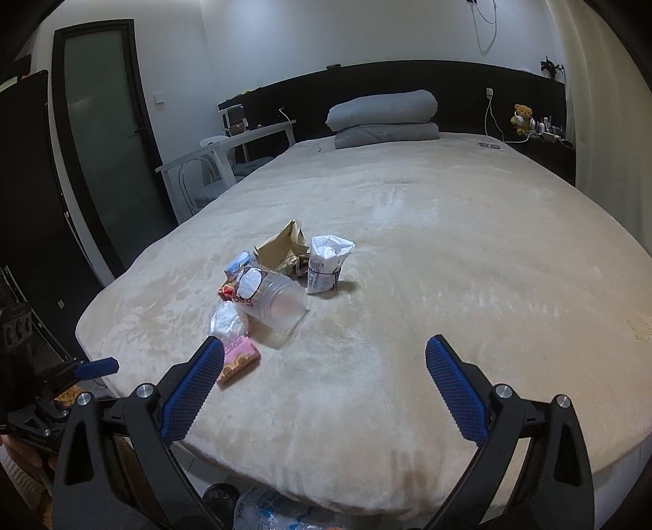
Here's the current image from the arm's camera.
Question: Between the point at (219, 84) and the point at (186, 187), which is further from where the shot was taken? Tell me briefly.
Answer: The point at (219, 84), by depth.

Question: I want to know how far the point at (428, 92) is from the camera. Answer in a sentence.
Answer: It's about 111 cm away.

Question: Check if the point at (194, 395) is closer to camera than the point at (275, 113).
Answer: Yes.

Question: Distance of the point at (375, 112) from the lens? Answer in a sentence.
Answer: It's 123 cm away.

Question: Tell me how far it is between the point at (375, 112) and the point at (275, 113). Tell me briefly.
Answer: Roughly 97 cm in a straight line.

